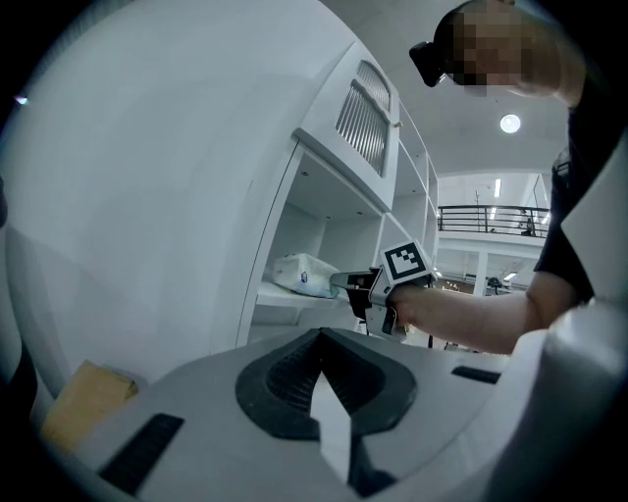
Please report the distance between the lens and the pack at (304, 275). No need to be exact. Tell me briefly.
The distance from the camera to the pack at (304, 275) is 10 inches.
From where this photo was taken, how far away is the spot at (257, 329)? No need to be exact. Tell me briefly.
The spot at (257, 329) sits 17 inches from the camera.
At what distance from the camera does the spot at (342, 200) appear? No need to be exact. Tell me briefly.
Along the camera's viewing axis, the spot at (342, 200) is 13 inches out.
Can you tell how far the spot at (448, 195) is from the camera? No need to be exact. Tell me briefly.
The depth of the spot at (448, 195) is 139 inches.
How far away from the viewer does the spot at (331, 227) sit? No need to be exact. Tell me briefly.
Relative to the camera, the spot at (331, 227) sits at a depth of 20 inches.
